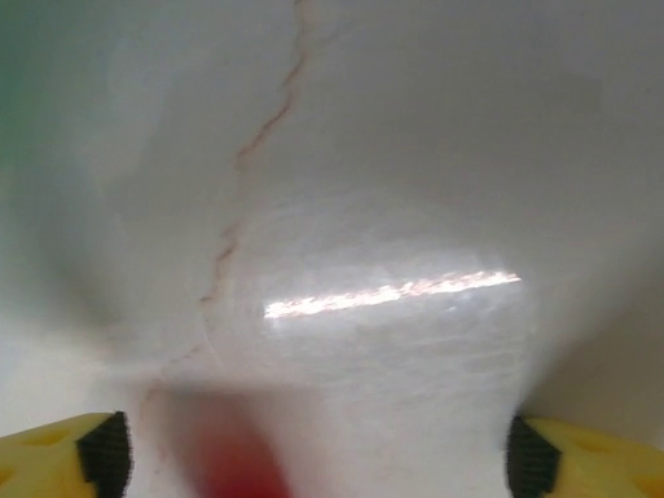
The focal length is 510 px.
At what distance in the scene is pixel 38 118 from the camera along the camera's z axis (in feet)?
0.234

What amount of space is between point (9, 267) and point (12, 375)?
3.3cm

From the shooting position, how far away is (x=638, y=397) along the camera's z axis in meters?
0.083

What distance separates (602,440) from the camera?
0.080 m

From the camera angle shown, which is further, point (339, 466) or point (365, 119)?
point (339, 466)

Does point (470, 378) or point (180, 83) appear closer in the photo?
point (180, 83)

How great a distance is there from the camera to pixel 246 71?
0.208ft

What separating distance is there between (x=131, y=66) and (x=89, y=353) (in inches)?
2.39

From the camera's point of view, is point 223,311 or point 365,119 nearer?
point 365,119

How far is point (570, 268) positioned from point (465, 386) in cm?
2.8

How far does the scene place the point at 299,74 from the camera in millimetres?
63

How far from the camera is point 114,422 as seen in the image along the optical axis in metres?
0.086

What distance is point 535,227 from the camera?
69 mm

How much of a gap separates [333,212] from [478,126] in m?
0.023

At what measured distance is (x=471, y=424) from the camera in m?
0.093

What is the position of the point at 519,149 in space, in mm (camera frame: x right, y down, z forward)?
(23, -12, 64)

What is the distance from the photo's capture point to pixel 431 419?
9.4 centimetres

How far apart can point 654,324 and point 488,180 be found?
34 millimetres

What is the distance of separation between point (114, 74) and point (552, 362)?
0.078m

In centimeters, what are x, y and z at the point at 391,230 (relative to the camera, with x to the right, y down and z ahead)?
(0.8, -0.3, 7.3)

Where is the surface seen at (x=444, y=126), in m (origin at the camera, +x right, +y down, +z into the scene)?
(0.014, -0.015, 0.064)

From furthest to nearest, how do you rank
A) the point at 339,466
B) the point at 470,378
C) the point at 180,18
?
1. the point at 339,466
2. the point at 470,378
3. the point at 180,18

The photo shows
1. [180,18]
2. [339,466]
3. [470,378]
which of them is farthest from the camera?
[339,466]
